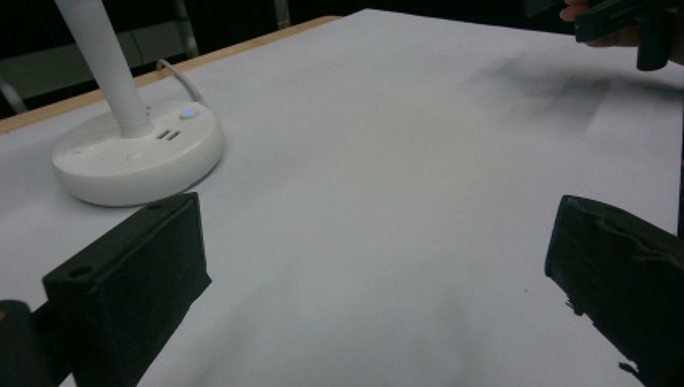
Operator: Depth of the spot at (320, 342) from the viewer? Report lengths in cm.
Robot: 15.9 cm
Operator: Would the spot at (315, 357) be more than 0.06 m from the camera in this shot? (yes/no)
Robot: Yes
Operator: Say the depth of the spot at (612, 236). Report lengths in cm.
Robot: 7.0 cm
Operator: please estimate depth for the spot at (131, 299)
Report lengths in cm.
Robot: 6.5 cm
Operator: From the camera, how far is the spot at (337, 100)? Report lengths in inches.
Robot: 14.2 in
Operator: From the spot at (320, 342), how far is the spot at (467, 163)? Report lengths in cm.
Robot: 17.6 cm
